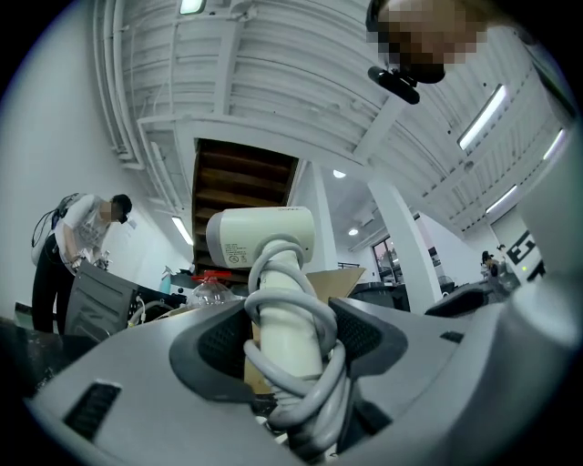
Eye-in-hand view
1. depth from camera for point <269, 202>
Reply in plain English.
Approximately 1.85 m.
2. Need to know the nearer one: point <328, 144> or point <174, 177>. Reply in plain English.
Closer: point <328, 144>
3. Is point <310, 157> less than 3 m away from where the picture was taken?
yes
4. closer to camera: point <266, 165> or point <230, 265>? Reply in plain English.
Point <230, 265>.
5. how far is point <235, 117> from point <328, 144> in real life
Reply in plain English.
They're about 1.03 m apart.
